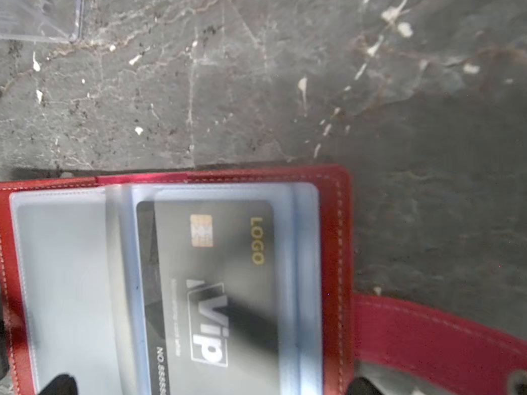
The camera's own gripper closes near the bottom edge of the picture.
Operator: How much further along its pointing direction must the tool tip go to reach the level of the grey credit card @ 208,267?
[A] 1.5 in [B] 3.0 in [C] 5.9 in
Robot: [A] 1.5 in
